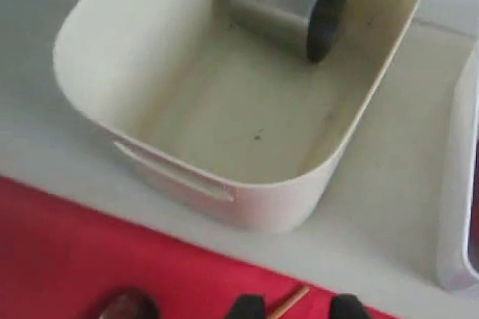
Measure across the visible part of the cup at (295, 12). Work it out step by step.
Real size: about 10.0 cm
Edges: (227, 2), (342, 19)
Size in the image = sqrt((342 - 227)^2 + (19 - 2)^2) = 116 px
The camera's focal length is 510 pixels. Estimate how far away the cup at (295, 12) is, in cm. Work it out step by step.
Distance from the camera = focal length * real size / size in the image = 510 * 10.0 / 116 = 44.0 cm
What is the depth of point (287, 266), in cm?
39.3
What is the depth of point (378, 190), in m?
0.417
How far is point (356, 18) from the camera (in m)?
0.453
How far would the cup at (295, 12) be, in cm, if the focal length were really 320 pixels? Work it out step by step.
Distance from the camera = focal length * real size / size in the image = 320 * 10.0 / 116 = 27.6 cm
